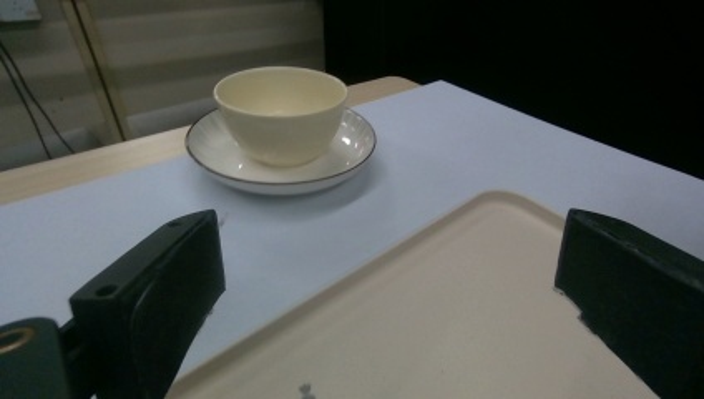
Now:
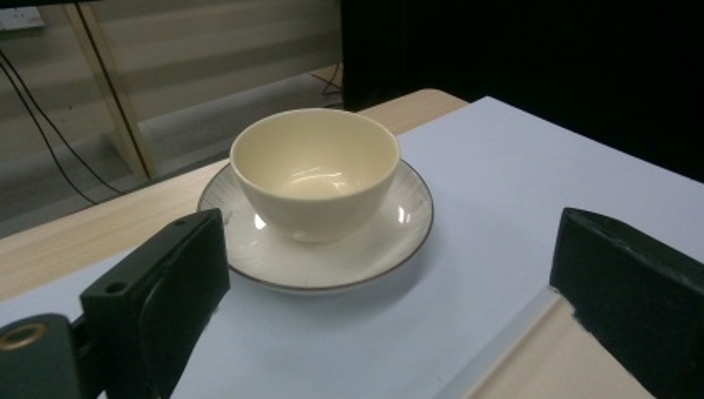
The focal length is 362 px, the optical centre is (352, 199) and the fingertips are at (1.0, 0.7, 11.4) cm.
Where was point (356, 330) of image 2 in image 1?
[309, 221]
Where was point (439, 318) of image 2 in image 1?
[375, 217]
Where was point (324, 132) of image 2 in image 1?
[291, 84]
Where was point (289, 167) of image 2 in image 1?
[260, 109]
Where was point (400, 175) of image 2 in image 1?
[353, 122]
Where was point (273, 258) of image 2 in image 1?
[247, 175]
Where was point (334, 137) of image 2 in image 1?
[299, 88]
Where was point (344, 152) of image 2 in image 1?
[305, 97]
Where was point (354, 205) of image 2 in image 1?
[309, 126]
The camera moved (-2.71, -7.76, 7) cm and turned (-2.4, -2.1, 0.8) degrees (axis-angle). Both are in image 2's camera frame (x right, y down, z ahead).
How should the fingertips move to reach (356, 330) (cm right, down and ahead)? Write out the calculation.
Same point in image 1: (309, 221)
Lens distortion: small
With the camera's turn undone = (309, 221) rotated by (2.4, 2.1, -0.8) degrees = (323, 206)
Parallax in y = 206 - 330 = -124 px
Pixels from centre = 206 - 199 = 7 px
Depth = (focal length * move down - pixels from centre * move ahead) / parallax = (362 * (-7.76) - 7 * 7) / (-124) = (-2809.12 - 49) / (-124) = -2858.12 / (-124) = 23.0 cm
Right of the camera = (x - centre x) * depth / focal length = (356 - 352) * 23.0 / 362 = 0.3 cm
Down from the camera = (y - centre y) * depth / focal length = (330 - 199) * 23.0 / 362 = 8.3 cm
From the fingertips = (right, down, depth) - fingertips = (0.3, 8.3, 23.0) - (1.0, 0.7, 11.4) = (-0.7, 7.6, 11.6) cm
Between the fingers? no
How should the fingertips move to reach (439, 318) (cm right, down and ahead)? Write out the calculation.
Same point in image 1: (375, 217)
Lens distortion: small
With the camera's turn undone = (375, 217) rotated by (2.4, 2.1, -0.8) degrees = (388, 201)
Parallax in y = 201 - 318 = -117 px
Pixels from centre = 201 - 199 = 2 px
Depth = (focal length * move down - pixels from centre * move ahead) / parallax = (362 * (-7.76) - 2 * 7) / (-117) = (-2809.12 - 14) / (-117) = -2823.12 / (-117) = 24.1 cm
Right of the camera = (x - centre x) * depth / focal length = (439 - 352) * 24.1 / 362 = 5.8 cm
Down from the camera = (y - centre y) * depth / focal length = (318 - 199) * 24.1 / 362 = 7.9 cm
From the fingertips = (right, down, depth) - fingertips = (5.8, 7.9, 24.1) - (1.0, 0.7, 11.4) = (4.8, 7.2, 12.7) cm
Between the fingers? no
